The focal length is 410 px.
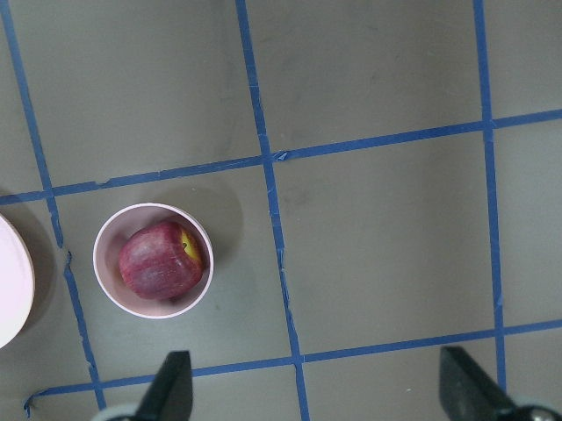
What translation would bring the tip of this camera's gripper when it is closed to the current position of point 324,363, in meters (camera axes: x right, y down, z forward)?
(0.038, 0.121, 0.320)

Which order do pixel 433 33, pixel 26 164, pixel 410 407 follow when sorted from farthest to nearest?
pixel 410 407 → pixel 26 164 → pixel 433 33

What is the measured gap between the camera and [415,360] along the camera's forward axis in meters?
0.478

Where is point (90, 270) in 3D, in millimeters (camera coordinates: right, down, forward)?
(-219, 67, 465)

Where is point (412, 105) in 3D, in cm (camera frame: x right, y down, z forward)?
(13.6, -11.1, 42.6)

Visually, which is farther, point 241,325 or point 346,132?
point 241,325

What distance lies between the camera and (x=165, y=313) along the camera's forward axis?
16.53 inches

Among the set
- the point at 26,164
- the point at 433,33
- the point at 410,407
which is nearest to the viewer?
the point at 433,33

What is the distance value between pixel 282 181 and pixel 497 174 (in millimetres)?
231

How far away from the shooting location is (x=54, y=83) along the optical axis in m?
0.427

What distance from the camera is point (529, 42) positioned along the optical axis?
413 millimetres

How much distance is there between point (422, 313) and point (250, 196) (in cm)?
23.8

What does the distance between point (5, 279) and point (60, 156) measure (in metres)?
0.156

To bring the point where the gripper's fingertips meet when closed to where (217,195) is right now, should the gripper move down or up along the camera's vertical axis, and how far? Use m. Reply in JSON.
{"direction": "up", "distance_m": 0.076}

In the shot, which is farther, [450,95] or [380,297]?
[380,297]

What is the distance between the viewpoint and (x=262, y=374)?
1.590 ft

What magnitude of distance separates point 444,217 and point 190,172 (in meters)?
0.281

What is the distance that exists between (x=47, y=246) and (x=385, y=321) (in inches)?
15.51

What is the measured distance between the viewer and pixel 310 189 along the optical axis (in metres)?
0.443

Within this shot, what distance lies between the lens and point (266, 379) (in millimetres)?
486

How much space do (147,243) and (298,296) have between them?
0.178 metres

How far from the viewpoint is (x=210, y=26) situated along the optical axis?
415mm

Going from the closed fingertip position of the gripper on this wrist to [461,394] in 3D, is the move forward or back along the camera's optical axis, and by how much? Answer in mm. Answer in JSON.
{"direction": "back", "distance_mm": 31}

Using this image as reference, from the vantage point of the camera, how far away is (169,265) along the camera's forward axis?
0.394 meters

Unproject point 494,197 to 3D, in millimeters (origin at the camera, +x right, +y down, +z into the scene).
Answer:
(231, -15, 442)

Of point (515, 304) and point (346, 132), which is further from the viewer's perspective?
point (515, 304)

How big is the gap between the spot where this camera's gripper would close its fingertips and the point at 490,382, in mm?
65
